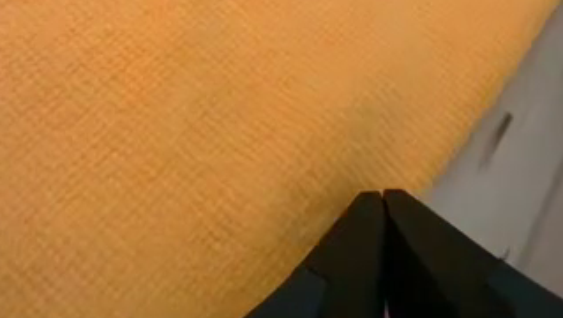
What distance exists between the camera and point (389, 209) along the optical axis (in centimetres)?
9.5

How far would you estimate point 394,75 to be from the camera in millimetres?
118

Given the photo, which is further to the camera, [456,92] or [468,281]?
[456,92]

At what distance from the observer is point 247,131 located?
108 mm

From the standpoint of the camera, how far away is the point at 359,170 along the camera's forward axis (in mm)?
110

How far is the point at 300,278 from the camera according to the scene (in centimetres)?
7.1

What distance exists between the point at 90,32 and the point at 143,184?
1.25 inches

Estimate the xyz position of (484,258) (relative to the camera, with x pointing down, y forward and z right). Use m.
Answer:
(0.013, 0.074, 0.027)

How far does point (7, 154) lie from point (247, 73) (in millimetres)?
44

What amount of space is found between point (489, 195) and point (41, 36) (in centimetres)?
9.3

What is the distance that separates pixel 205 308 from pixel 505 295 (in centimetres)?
5.1

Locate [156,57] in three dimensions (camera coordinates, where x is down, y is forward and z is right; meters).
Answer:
(-0.019, 0.110, -0.024)

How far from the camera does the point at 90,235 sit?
97 millimetres

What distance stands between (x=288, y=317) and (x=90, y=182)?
5.2cm

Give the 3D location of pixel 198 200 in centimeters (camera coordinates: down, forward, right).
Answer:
(0.7, 10.2, -1.4)

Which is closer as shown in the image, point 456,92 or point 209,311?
point 209,311

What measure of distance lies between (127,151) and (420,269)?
0.181 ft

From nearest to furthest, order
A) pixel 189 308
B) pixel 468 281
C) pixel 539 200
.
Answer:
pixel 468 281 → pixel 189 308 → pixel 539 200

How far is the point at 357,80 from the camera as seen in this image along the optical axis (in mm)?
115

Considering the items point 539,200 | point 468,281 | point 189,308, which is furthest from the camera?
point 539,200

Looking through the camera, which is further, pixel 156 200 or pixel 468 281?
pixel 156 200

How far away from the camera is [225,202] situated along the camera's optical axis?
0.337 feet

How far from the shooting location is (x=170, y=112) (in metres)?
0.11
